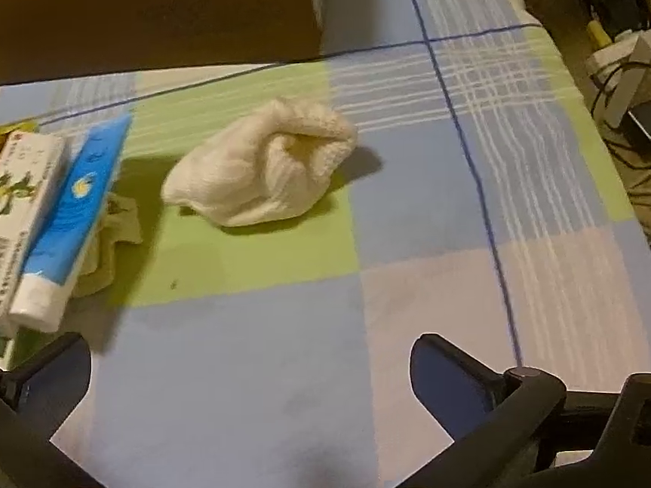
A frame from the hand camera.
I need the width of the white cloth located at column 265, row 169. (in cm) Round it. Return JSON. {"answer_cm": 6}
How far does the white cloth located at column 265, row 169 extend at its longest in cm? Round it. Return JSON. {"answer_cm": 10}
how far away is the white cloth located at column 265, row 169 from the camera in this shot
(in cm) Round it. Return JSON. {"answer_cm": 30}
